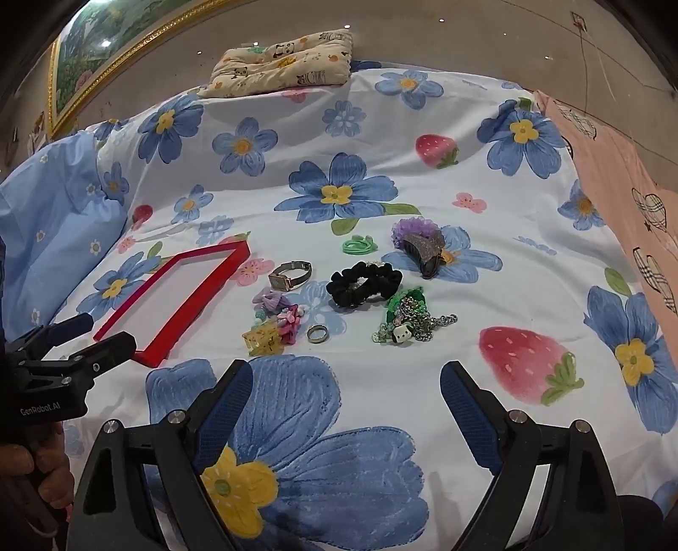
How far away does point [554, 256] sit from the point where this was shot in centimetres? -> Roughly 34.6 cm.
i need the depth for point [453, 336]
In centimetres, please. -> Roughly 25.0 cm.
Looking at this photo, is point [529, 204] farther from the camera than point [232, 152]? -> No.
